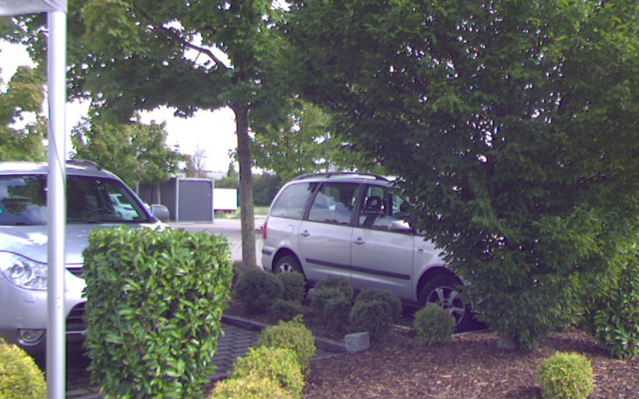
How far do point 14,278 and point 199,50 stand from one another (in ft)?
15.9

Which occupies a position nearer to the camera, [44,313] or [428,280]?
[44,313]

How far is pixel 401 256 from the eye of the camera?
8.41 m

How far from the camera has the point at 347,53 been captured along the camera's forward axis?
5.37 m

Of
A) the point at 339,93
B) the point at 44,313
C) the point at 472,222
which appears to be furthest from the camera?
the point at 339,93

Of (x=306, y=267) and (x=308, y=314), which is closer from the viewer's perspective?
(x=308, y=314)

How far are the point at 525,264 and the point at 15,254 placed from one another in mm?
3718

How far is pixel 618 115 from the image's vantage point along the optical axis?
483cm

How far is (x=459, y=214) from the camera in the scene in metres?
5.40

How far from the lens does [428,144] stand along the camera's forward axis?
5147 mm

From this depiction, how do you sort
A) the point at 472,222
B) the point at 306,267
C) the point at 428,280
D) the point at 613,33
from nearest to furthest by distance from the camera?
1. the point at 613,33
2. the point at 472,222
3. the point at 428,280
4. the point at 306,267

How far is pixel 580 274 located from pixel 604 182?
68 cm

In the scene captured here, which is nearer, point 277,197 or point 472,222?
point 472,222

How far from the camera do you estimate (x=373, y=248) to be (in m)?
8.71

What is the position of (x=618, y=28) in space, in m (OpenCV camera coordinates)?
(1.84, -1.01, 4.49)

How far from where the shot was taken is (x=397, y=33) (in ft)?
15.8

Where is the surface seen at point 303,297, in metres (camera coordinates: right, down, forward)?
(-0.21, 1.18, 9.05)

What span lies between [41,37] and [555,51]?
5.98m

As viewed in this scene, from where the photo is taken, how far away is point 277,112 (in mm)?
8253

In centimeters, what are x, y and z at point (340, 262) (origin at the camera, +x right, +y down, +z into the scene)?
(27, 78, 921)

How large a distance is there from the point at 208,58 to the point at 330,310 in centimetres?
368

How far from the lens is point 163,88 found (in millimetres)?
8569

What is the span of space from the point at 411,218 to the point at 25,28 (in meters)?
4.98
